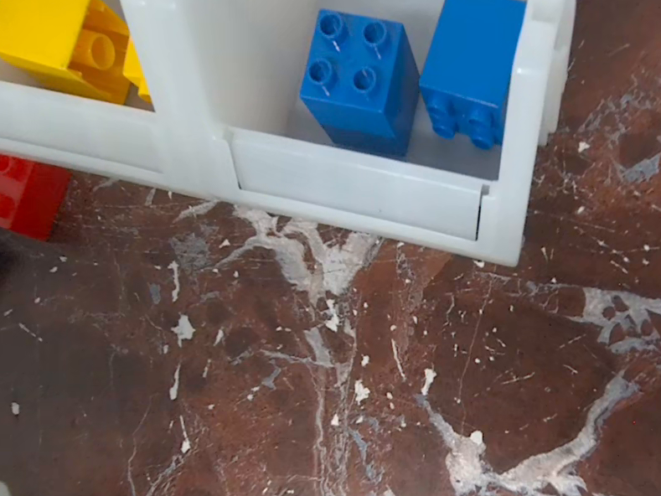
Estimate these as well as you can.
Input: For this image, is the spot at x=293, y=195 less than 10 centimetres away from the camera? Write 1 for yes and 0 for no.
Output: 0
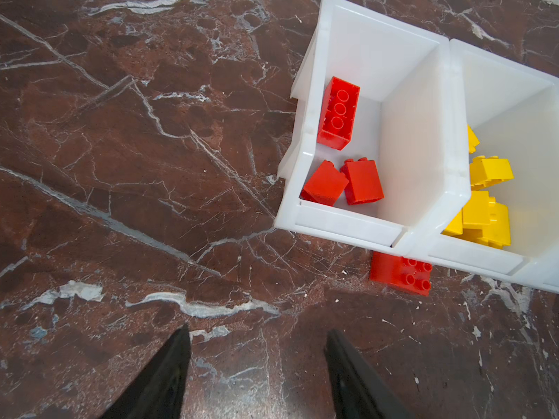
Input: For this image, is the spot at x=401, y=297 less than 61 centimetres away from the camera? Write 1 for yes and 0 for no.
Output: 1
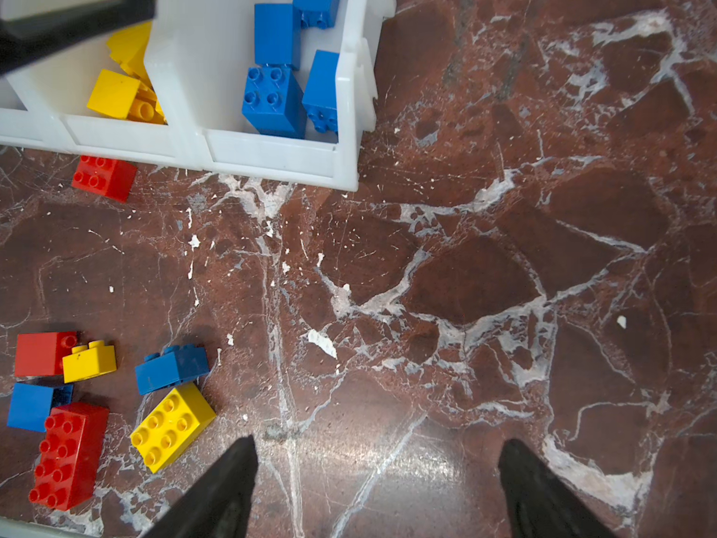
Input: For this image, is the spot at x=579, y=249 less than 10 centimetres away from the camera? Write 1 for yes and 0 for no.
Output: 0
